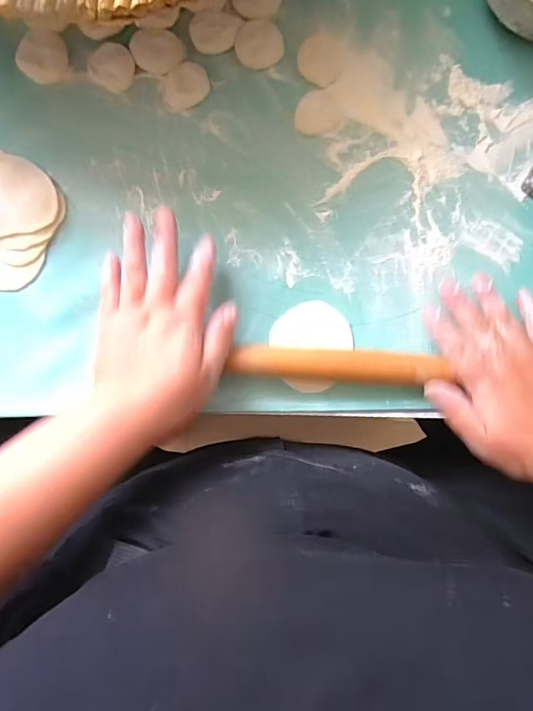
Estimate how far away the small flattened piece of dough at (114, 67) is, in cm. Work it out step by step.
Edges: (111, 42), (111, 92)
True size ≈ 4.0 cm
Apparent size = 92 - 42 = 50 px
Focal length ≈ 470 px
Depth = focal length · true size / apparent size = 470 · 4.0 / 50 = 37.6 cm
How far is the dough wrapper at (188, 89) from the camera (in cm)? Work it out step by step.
Edges: (185, 61), (185, 110)
True size ≈ 3.9 cm
Apparent size = 110 - 61 = 49 px
Depth = focal length · true size / apparent size = 470 · 3.9 / 49 = 37.4 cm
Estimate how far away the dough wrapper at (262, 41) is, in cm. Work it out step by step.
Edges: (259, 19), (259, 70)
True size ≈ 4.1 cm
Apparent size = 70 - 19 = 51 px
Depth = focal length · true size / apparent size = 470 · 4.1 / 51 = 37.8 cm
